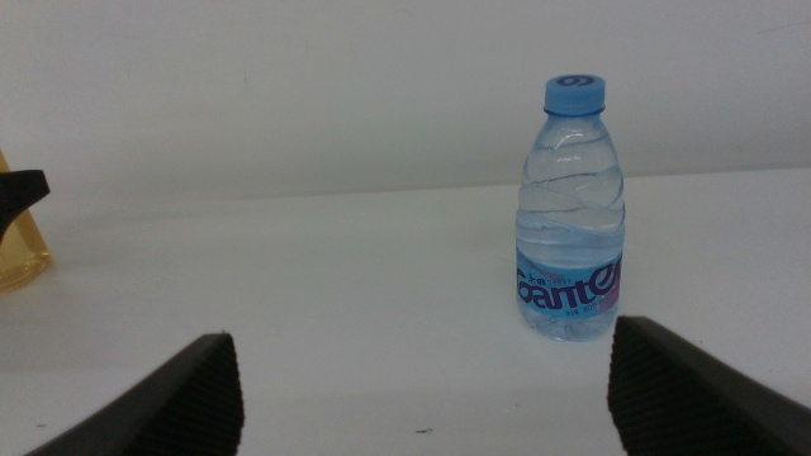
To line the hand up with the blue cap, how far left or right, and how far up or down? Roughly is fine.
Right: 0.08 m, up: 0.04 m.
which way to nudge the arm for the bottle @ (x=570, y=217), left or right
Right.
Tell me how far into the scene the blue cap sits, measured from the camera. Roughly is fine.
0.31 m.
How far in front of the tool tip does the bottle @ (x=570, y=217) sit along the approach axis, ignoring sideways offset? Roughly is fine.
0.21 m.
